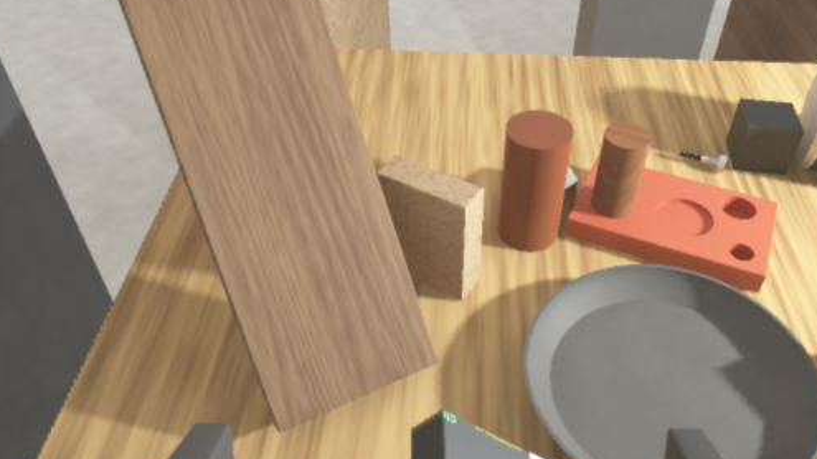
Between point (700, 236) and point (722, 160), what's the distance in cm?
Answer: Approx. 9 centimetres.
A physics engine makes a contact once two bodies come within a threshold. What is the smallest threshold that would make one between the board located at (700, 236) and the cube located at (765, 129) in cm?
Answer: Approx. 4 centimetres.
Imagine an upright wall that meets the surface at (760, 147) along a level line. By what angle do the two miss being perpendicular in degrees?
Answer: Approx. 90 deg.
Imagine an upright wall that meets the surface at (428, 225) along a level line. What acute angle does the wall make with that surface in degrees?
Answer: Approx. 0 deg.
